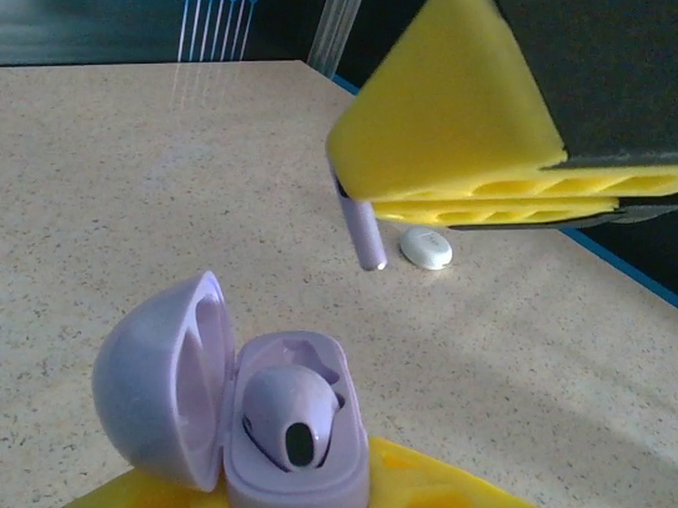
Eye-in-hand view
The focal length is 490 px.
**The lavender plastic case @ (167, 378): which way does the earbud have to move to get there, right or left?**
Left

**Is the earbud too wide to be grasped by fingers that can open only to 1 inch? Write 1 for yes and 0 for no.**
0

